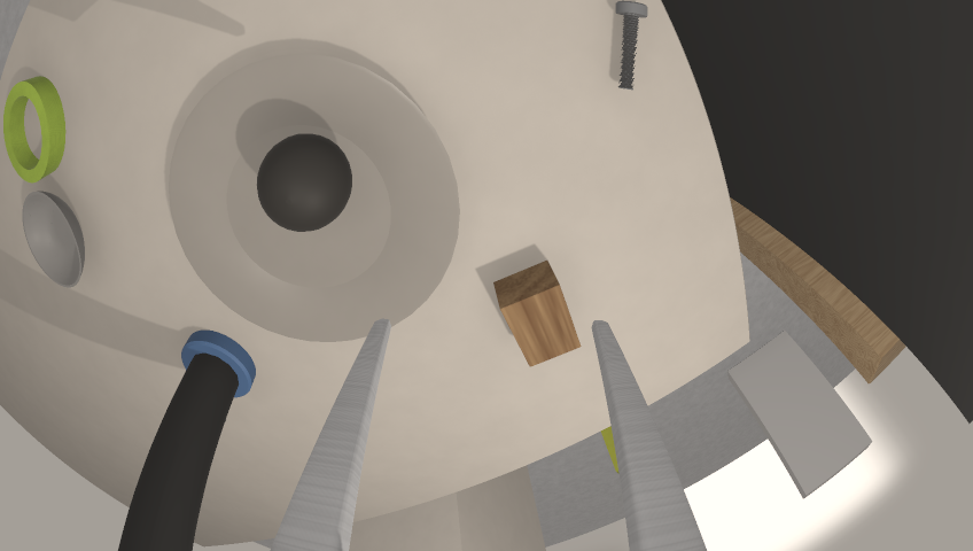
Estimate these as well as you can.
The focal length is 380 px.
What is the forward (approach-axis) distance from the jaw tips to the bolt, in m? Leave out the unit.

0.183

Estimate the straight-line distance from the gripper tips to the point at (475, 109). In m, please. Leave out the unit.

0.177

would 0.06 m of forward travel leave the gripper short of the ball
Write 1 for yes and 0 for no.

1

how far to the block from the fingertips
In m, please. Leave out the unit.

0.181

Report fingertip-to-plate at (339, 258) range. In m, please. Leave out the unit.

0.206

